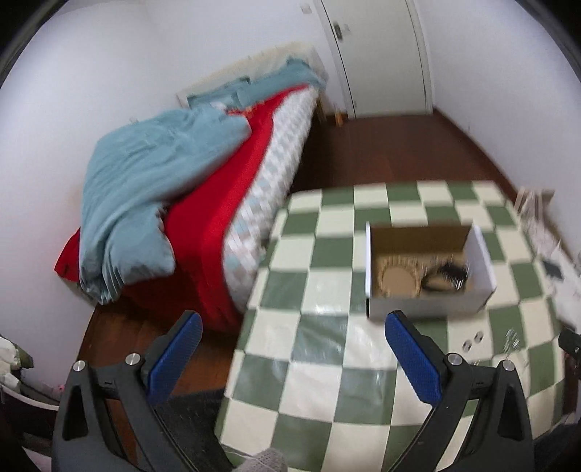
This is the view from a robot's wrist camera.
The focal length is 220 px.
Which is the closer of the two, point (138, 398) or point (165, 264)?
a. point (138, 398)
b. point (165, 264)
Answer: a
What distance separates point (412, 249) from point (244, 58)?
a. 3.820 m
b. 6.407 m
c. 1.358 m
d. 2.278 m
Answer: d
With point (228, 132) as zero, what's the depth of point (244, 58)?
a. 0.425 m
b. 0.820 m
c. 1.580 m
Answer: b
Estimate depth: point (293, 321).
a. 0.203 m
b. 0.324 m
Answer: b
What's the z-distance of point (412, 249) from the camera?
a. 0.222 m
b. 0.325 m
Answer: b
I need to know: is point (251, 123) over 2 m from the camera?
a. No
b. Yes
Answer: a
